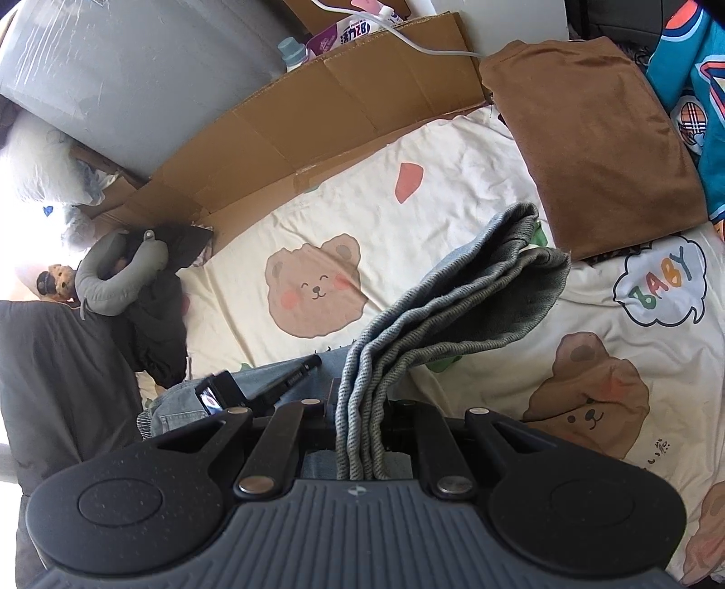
Input: what's the real distance the dark jacket at column 153, row 317 to the brown folded garment at column 589, row 145
Measure in mm. Tell me briefly.
Output: Roughly 836 millimetres.
Input: what's the real distance the point at column 575, row 251 to the point at column 301, row 58
Measure in mm. Tell me briefly.
Output: Roughly 572 millimetres.
Input: what's the real distance the point at column 185, row 323 to the point at column 433, row 32
Measure in mm. Tell me briefly.
Output: Roughly 727 millimetres.
Input: what's the real distance the point at column 433, row 225 to the point at column 287, row 297
Measure in mm. Tell me briefly.
Output: Roughly 277 millimetres.
Input: Is the dark jacket at column 153, row 317 more than 410 millimetres from where the picture was taken? Write 1 for yes and 0 for no.
Output: 1
Input: Nearer to camera: the point at column 433, row 225, or the brown folded garment at column 589, row 145? Tell me briefly.
Output: The brown folded garment at column 589, row 145 is closest.
Input: What is the distance between the camera and the point at column 433, row 32? Measure in mm. Tell me briefly.
Output: 368 millimetres.
Input: Where along the depth axis is the point at column 287, row 297, counting from the camera? Measure in mm. Tell me briefly.
Output: Approximately 586 millimetres.
